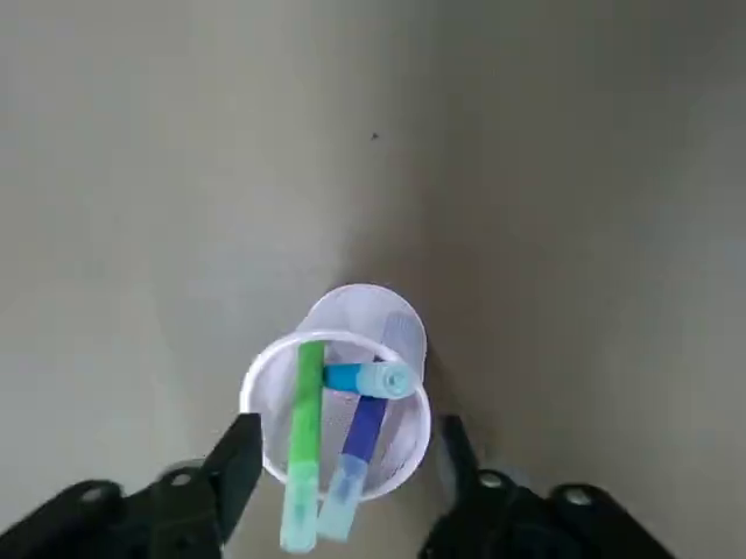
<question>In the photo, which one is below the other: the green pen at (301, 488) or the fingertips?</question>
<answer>the green pen at (301, 488)</answer>
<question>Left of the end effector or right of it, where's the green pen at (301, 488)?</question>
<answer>left</answer>
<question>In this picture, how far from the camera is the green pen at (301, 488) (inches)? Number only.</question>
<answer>8.0</answer>
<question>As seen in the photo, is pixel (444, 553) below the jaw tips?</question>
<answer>yes</answer>
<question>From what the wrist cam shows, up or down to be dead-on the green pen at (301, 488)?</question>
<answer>down</answer>
